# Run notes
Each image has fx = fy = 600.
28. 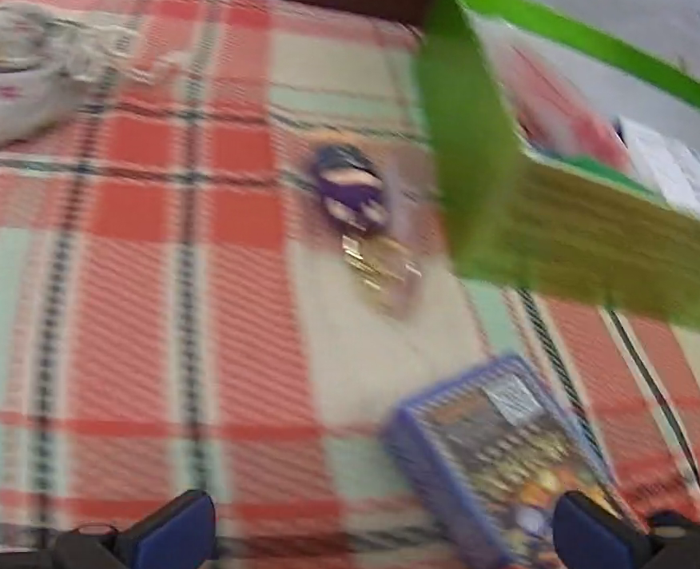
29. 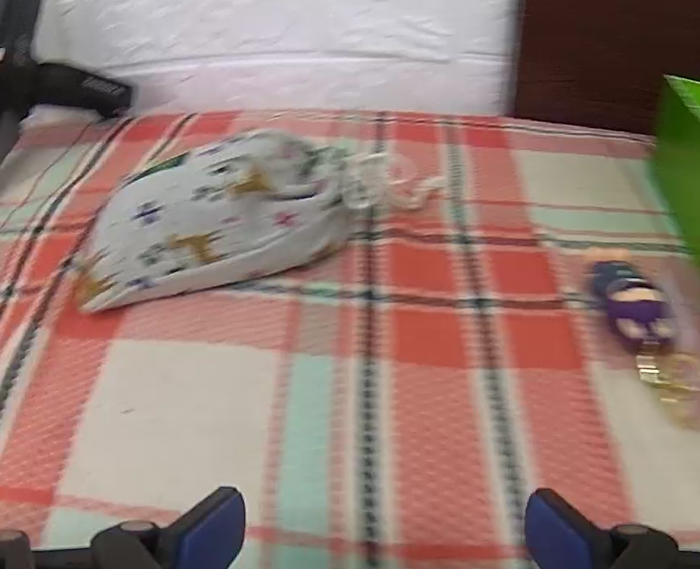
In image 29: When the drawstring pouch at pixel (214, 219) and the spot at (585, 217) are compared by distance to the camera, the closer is the drawstring pouch at pixel (214, 219).
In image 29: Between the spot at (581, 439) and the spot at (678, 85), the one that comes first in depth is the spot at (581, 439).
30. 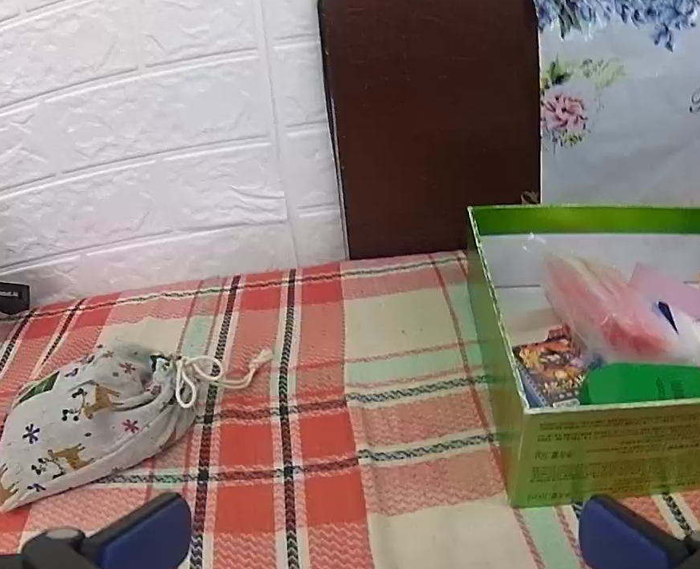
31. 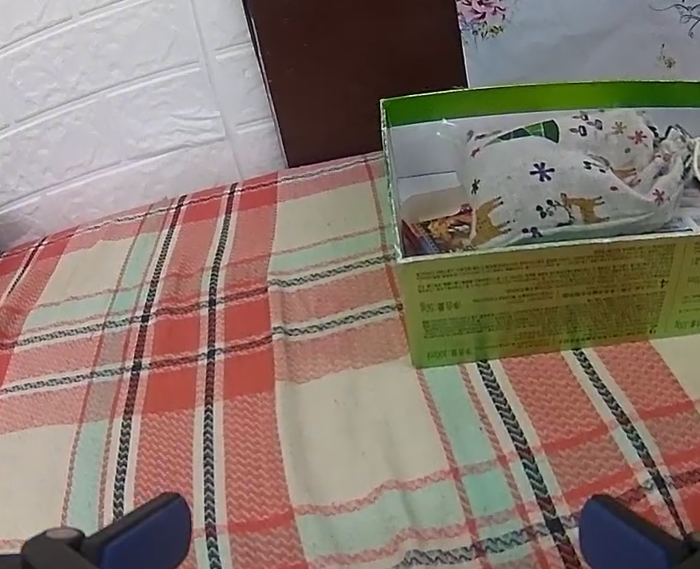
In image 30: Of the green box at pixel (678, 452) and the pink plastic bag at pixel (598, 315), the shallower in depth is the green box.
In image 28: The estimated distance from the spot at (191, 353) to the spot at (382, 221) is 9.2 cm.
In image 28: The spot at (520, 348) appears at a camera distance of 22.5 cm.
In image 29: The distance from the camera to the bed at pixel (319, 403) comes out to 20.8 cm.
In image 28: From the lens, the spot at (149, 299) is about 19.6 cm away.
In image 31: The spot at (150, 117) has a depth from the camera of 49.2 cm.
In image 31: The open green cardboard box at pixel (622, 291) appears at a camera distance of 25.5 cm.
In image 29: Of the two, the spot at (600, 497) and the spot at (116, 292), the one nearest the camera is the spot at (600, 497).
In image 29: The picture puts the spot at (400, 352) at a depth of 22.8 cm.
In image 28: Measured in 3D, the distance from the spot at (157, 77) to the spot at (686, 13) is 44.8 cm.
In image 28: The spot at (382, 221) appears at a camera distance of 23.4 cm.
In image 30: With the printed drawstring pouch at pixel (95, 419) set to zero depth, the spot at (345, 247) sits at 22.1 cm.
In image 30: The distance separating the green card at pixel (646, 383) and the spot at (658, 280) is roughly 9.5 cm.
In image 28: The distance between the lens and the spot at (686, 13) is 43.7 cm.
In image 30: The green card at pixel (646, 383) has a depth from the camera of 27.3 cm.
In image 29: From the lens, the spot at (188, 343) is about 23.1 cm away.
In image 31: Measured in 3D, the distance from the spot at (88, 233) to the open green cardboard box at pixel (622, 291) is 42.7 cm.
